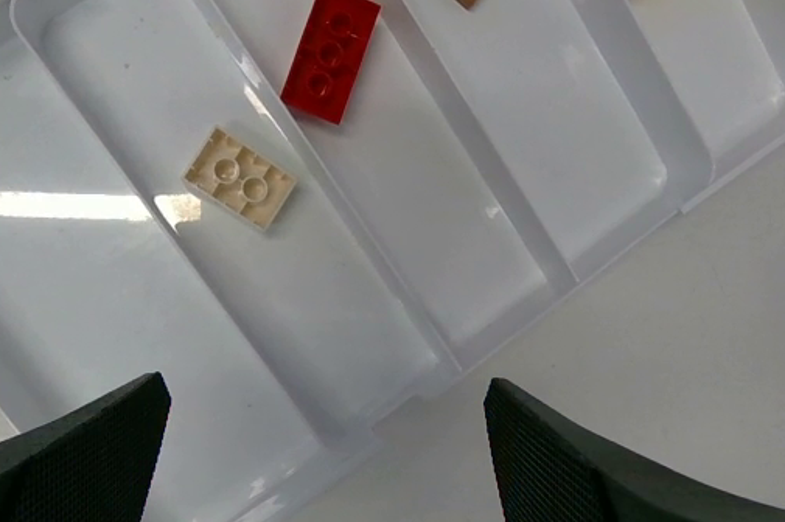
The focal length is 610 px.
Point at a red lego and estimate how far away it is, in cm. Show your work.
Location: (341, 24)
Edge pixels: (301, 42), (361, 63)
Span in pixels = √((361 - 301)² + (63 - 42)²) = 64 px
True span ≈ 3.1 cm
Distance = focal length · true span / span in pixels = 610 · 3.1 / 64 = 29.5 cm
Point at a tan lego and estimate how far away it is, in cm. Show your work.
Location: (230, 171)
Edge pixels: (199, 153), (281, 206)
Span in pixels = √((281 - 199)² + (206 - 153)²) = 98 px
True span ≈ 4.7 cm
Distance = focal length · true span / span in pixels = 610 · 4.7 / 98 = 29.3 cm
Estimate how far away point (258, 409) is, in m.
0.33
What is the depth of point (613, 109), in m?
0.35
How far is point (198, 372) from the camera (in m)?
0.32
